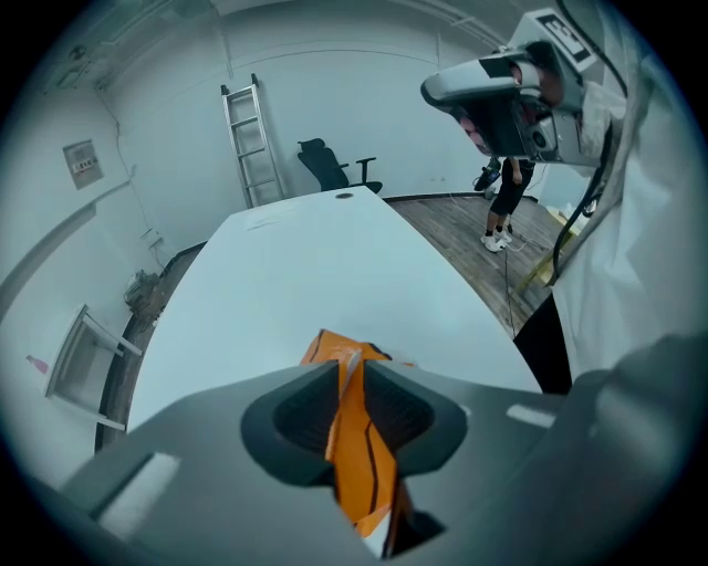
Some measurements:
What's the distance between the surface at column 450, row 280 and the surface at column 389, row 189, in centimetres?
Around 223.9 cm.
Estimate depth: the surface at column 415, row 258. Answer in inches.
About 10.1 in.
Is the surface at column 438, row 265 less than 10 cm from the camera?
nope
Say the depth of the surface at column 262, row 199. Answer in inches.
Looks like 66.6 in.
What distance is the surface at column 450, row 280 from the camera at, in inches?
Its depth is about 8.5 in.
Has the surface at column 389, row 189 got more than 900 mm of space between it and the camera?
yep
